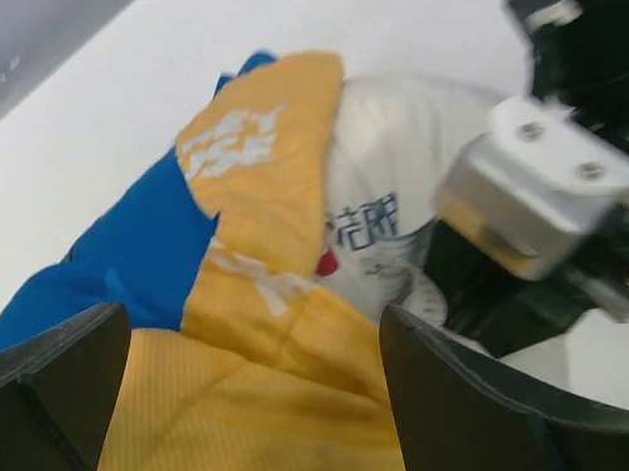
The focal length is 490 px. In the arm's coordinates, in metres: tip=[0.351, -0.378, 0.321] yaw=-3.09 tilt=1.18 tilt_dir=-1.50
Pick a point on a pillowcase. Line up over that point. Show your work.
Pillowcase: at (263, 454)
Where the gripper would land: (255, 325)
Error right in the image ≈ 0.004 m
Error up in the image ≈ -0.044 m
Image right, in the arm's axes = (cos(yaw), sin(yaw)) = (cos(-3.09), sin(-3.09)) = (-0.999, -0.052)
Image up, in the arm's axes = (-sin(yaw), cos(yaw)) = (0.052, -0.999)
Move = error right × image right + error up × image up = 0.004 × (-0.999, -0.052) + (-0.044) × (0.052, -0.999) = (-0.006, 0.044) m
Target = tip + move = (0.351, -0.378) + (-0.006, 0.044) = (0.345, -0.334) m
Length of the move = √((-0.006)² + 0.044²) = 0.044 m
Already lined up (within 0.02 m)? 0.044 ≥ 0.02, so no
